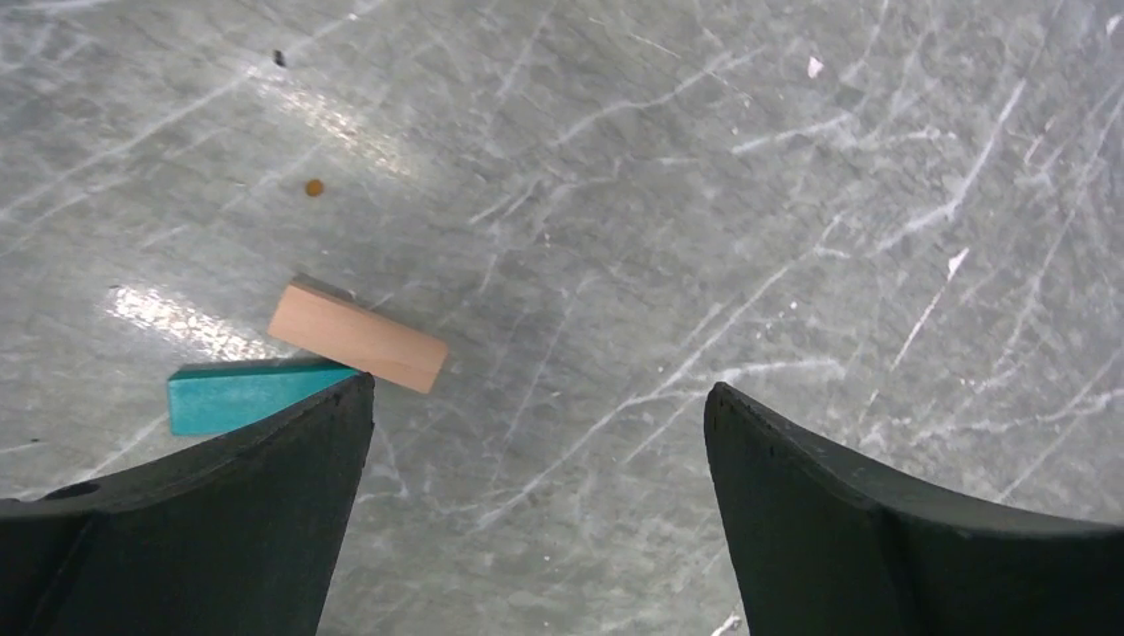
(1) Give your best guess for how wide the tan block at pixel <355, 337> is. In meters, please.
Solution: Close to 0.026 meters.
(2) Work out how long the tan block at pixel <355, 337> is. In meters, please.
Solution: Best guess, 0.075 meters.
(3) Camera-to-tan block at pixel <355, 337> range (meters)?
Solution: I'd say 0.254 meters.
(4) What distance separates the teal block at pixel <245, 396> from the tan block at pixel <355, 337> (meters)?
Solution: roughly 0.052 meters
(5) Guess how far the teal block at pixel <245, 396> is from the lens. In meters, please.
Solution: I'd estimate 0.246 meters.
